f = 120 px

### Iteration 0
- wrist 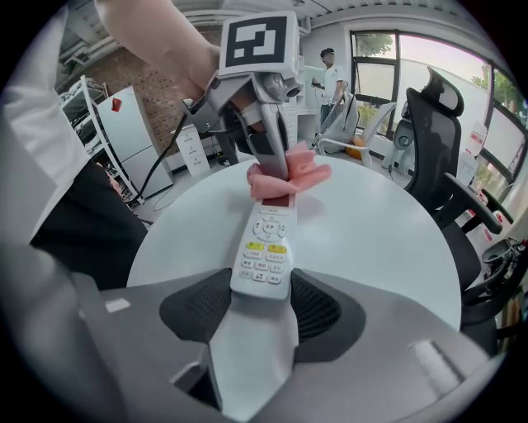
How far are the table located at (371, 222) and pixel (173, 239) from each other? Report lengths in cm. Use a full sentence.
Measured point to point, the table located at (371, 222) and pixel (173, 239) are 29.2 cm apart.


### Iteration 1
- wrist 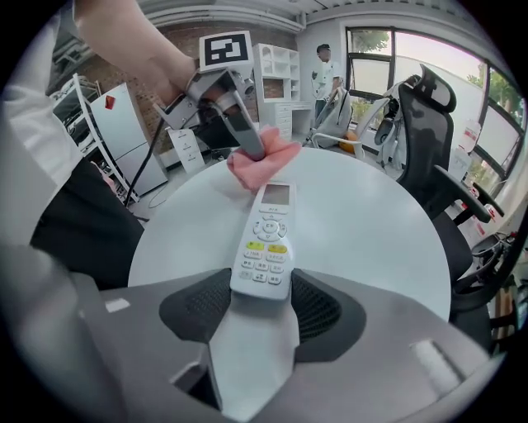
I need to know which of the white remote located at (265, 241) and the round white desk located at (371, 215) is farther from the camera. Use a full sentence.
Measured from the camera, the farther of the white remote located at (265, 241) and the round white desk located at (371, 215) is the round white desk.

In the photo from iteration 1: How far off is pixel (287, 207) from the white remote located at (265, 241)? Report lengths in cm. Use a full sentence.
The distance separating the white remote located at (265, 241) and pixel (287, 207) is roughly 4.6 cm.

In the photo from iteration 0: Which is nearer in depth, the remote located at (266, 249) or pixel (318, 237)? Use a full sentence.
Between the remote located at (266, 249) and pixel (318, 237), the one more in the foreground is the remote located at (266, 249).

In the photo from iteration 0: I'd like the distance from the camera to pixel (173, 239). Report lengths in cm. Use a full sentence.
Pixel (173, 239) appears at a camera distance of 16.4 cm.

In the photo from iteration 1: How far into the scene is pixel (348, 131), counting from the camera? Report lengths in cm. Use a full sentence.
The depth of pixel (348, 131) is 70.4 cm.

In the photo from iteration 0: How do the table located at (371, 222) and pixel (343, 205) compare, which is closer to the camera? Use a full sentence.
For the table located at (371, 222) versus pixel (343, 205), closer to the camera is the table located at (371, 222).

